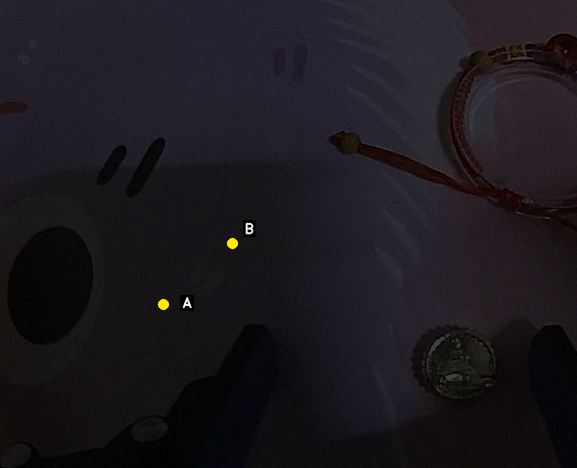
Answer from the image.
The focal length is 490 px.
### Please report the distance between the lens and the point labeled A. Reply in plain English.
From where the picture was taken, the point labeled A is about 142 millimeters away.

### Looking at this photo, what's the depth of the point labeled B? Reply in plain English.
The point labeled B has a depth from the camera of 144 millimeters.

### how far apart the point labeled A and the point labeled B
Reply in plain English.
Taking depth into account, the point labeled A and the point labeled B are 28 millimeters apart.

